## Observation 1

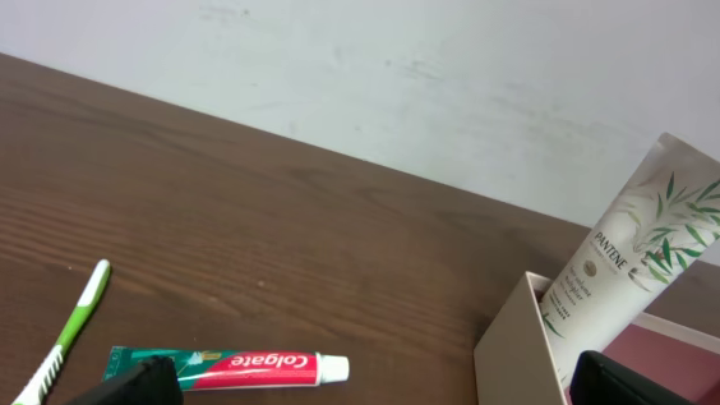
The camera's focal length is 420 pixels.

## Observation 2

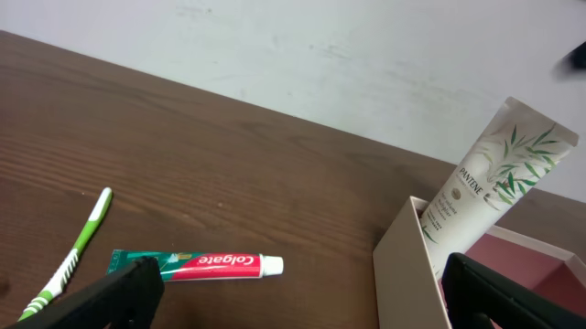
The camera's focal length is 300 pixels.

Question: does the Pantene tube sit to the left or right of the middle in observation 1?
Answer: Right.

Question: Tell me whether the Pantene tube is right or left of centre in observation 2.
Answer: Right.

